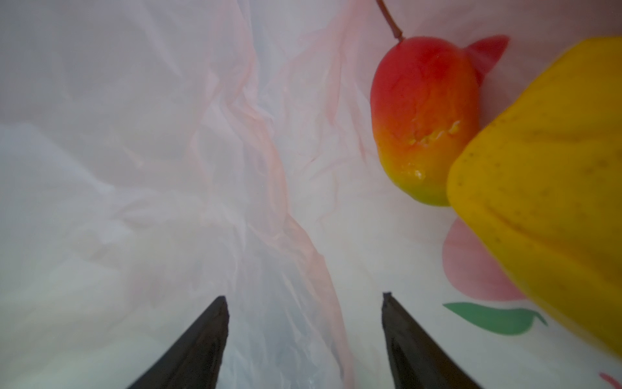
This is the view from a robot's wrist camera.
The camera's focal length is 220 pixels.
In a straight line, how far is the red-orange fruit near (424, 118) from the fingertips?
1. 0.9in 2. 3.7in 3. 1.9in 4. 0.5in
2
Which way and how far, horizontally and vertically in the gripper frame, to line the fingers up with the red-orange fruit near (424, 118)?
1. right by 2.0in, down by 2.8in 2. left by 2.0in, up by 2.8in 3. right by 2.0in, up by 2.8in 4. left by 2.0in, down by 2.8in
3
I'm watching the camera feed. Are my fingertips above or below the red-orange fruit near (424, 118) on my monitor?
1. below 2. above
1
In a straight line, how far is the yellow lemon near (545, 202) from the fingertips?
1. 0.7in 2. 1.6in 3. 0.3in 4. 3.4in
4
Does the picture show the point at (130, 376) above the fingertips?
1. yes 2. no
2
